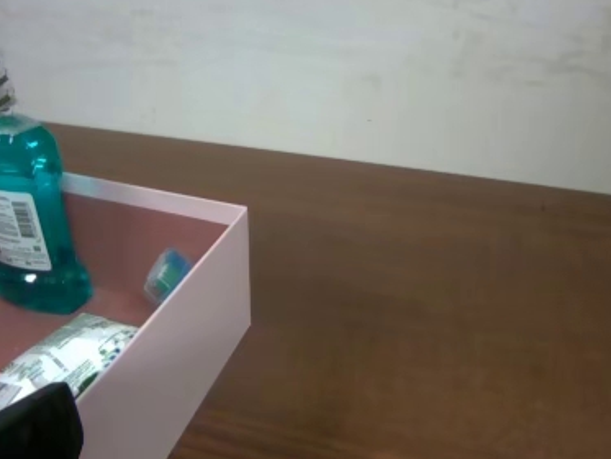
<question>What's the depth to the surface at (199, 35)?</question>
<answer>59.8 cm</answer>
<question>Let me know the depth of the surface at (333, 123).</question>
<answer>61.1 cm</answer>
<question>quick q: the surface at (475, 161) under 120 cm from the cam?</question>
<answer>yes</answer>
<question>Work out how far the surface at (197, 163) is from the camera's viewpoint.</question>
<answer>60.6 cm</answer>
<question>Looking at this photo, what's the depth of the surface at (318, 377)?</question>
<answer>33.4 cm</answer>
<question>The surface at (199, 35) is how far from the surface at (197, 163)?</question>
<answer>14.3 cm</answer>
